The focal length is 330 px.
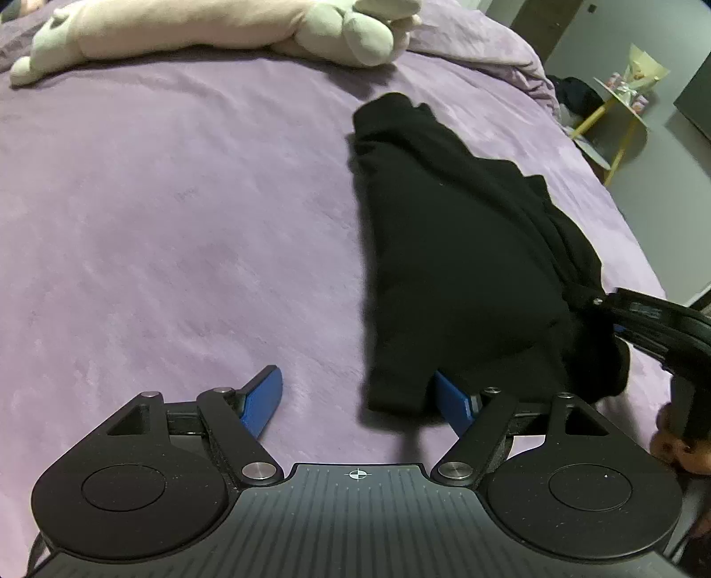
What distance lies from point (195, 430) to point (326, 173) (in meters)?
0.224

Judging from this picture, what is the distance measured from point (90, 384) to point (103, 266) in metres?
0.076

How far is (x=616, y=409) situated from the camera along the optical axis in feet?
0.688

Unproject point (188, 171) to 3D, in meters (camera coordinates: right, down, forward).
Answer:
(-0.130, -0.096, 0.222)

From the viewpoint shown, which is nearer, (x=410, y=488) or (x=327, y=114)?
(x=410, y=488)

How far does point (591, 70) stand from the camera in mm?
1571

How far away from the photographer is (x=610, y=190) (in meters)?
1.552

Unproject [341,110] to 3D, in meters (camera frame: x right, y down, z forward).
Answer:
(-0.016, -0.204, 0.327)

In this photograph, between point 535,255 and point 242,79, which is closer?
point 535,255

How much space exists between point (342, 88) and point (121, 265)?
1.103 ft

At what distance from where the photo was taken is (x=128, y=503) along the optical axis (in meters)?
0.043

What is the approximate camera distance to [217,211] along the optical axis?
0.208 meters

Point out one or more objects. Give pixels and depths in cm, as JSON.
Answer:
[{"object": "plush toy", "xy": [231, 31], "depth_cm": 32.2}, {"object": "purple bedspread", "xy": [177, 222], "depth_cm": 19.5}]

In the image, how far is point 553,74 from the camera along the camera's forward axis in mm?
1984

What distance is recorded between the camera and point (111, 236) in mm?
174

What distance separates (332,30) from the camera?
33.1 cm

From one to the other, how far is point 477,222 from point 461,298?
2.37 inches

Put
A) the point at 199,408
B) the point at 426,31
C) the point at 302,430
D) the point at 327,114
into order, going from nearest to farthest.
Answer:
the point at 199,408, the point at 302,430, the point at 327,114, the point at 426,31
